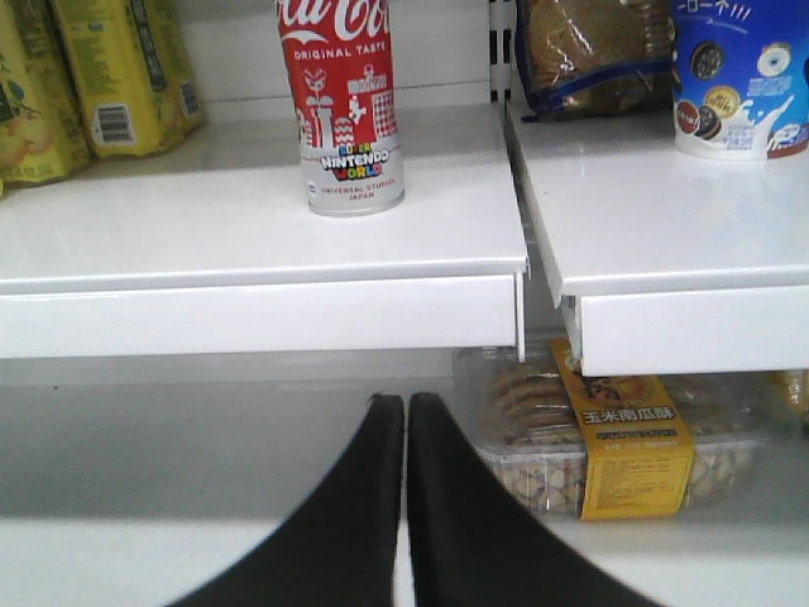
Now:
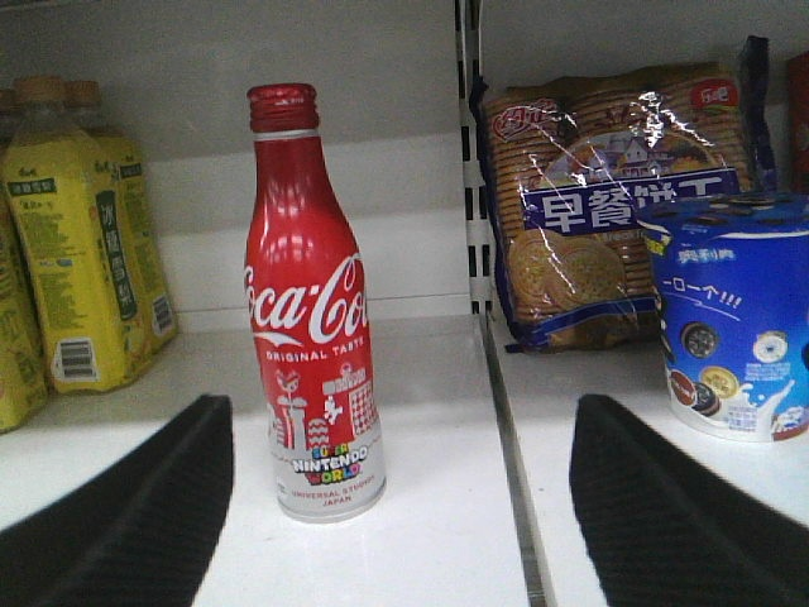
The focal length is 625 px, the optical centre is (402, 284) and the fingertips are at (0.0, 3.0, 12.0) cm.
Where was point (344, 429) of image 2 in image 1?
[367, 129]
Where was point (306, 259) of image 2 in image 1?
out of view
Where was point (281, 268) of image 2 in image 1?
out of view
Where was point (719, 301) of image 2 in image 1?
[730, 15]
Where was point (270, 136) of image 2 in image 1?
out of view
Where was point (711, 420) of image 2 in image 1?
[710, 143]
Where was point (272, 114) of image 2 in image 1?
out of view
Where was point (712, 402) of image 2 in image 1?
[713, 124]
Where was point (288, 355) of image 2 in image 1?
[315, 53]
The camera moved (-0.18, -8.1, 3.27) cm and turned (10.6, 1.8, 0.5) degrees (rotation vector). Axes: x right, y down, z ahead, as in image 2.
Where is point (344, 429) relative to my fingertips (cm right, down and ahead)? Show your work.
Same point in image 1: (367, 129)
Lens distortion: small
Corrected for the turn = (367, 129) rotated by (-10.6, -1.8, -0.5) degrees = (348, 248)
Parallax in y = 248 - 429 = -181 px
Pixels from centre = 248 - 284 = -36 px
Depth = (focal length * move down - pixels from centre * move ahead) / parallax = (625 * (-8.1) - (-36) * 3.27) / (-181) = (-5062.5 - (-117.72)) / (-181) = -4944.78 / (-181) = 27.3 cm
Right of the camera = (x - centre x) * depth / focal length = (344 - 402) * 27.3 / 625 = -2.5 cm
Down from the camera = (y - centre y) * depth / focal length = (429 - 284) * 27.3 / 625 = 6.3 cm
Offset = (right, down, depth) - fingertips = (-2.5, 6.3, 27.3) - (0.0, 3.0, 12.0) = (-2.5, 3.3, 15.3) cm
Would closing now pinch that exact spot? no
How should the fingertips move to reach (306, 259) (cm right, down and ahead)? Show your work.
Same point in image 1: out of view, so can't triangulate
Depth ~ 25.3 cm
Right of the camera = (x - centre x) * depth / focal length = (306 - 402) * 25.3 / 625 = -3.9 cm
Down from the camera = (y - centre y) * depth / focal length = (259 - 284) * 25.3 / 625 = -1.0 cm
Offset = (right, down, depth) - fingertips = (-3.9, -1.0, 25.3) - (0.0, 3.0, 12.0) = (-3.9, -4.0, 13.3) cm
Would closing now pinch that exact spot? no
